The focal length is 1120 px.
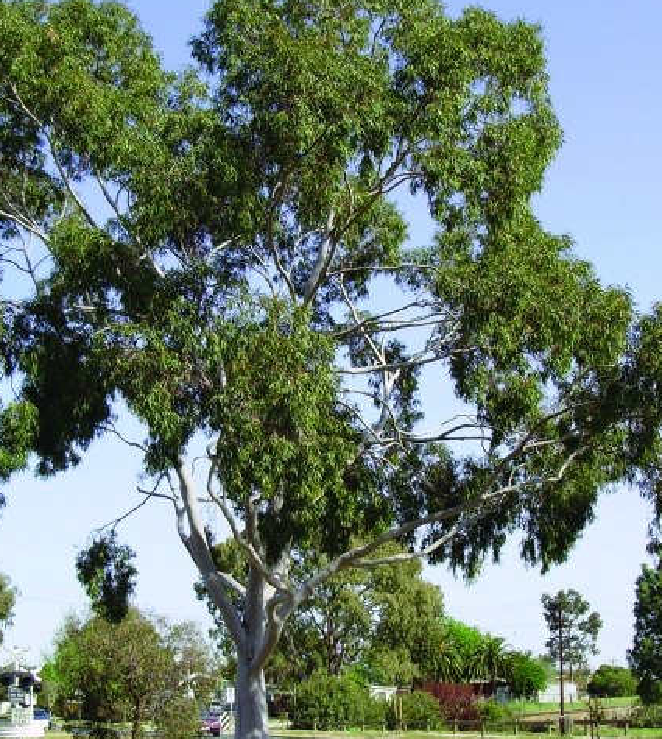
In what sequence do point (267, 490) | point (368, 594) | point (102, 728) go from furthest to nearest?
point (368, 594)
point (102, 728)
point (267, 490)

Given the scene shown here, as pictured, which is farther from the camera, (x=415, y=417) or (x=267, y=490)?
(x=415, y=417)

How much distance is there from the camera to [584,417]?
66.8ft

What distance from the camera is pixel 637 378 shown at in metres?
17.9

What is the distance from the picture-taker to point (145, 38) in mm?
23355

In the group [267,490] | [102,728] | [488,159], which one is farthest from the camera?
[102,728]

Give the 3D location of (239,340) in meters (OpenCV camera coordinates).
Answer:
(-1.52, -0.47, 18.51)

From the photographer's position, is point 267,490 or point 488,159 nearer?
point 267,490

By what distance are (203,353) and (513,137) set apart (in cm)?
704

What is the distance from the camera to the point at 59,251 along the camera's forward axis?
20.4 metres

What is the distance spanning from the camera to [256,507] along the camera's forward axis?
21272 mm

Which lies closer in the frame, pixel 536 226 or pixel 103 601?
pixel 536 226

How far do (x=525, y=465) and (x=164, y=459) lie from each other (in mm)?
7577

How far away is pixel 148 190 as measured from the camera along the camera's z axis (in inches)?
786

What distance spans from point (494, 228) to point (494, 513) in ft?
19.8

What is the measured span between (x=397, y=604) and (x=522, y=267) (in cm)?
4315

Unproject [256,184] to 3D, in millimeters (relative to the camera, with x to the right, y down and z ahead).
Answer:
(-1334, -3288, 20076)

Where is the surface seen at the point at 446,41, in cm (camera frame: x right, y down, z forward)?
(202, -575, 1995)

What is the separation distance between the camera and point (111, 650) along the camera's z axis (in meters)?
30.4

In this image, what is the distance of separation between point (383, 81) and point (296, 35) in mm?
2303

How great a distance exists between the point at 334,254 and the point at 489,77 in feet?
15.6

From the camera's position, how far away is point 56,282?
70.3 ft

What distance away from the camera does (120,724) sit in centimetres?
3157
